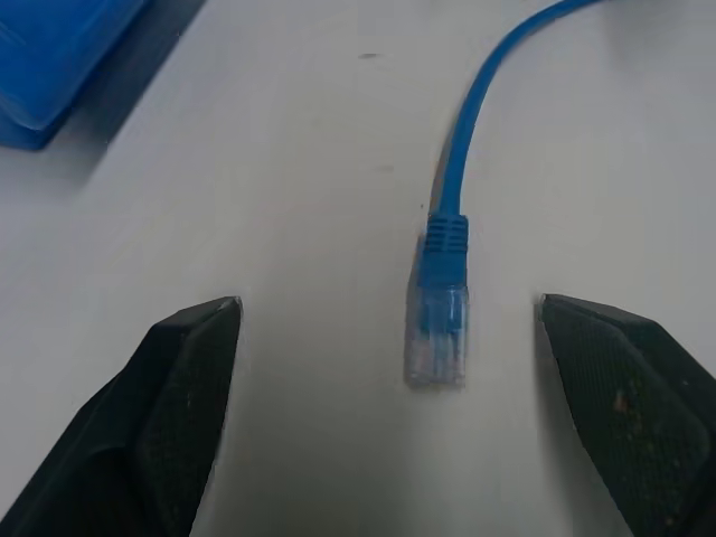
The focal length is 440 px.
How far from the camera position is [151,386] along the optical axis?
63 mm

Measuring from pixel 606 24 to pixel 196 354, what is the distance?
0.173 meters

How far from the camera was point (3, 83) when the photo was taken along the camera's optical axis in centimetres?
10.3

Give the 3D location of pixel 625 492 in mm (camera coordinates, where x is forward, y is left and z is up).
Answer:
(70, -43, -36)

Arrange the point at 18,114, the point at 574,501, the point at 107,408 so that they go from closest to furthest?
the point at 107,408 < the point at 574,501 < the point at 18,114

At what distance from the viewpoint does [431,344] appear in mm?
96

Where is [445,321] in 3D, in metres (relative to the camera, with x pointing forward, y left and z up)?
(0.097, -0.019, -0.011)

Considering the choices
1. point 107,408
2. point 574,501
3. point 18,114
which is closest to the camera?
point 107,408

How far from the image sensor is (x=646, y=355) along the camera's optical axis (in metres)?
0.066

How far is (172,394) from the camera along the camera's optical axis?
6.6 cm

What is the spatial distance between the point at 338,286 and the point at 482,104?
7.3 centimetres

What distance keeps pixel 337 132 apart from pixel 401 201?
3.1 cm

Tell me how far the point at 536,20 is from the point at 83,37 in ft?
0.464

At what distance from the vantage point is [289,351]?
98 mm

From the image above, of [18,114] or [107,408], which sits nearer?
[107,408]

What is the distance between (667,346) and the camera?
68 mm

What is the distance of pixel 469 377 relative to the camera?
94 mm

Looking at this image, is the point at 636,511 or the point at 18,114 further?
the point at 18,114

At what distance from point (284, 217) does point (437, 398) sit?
0.059m

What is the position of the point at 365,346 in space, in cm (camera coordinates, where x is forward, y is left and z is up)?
(9.8, -0.2, -1.7)

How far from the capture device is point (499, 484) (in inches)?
3.35
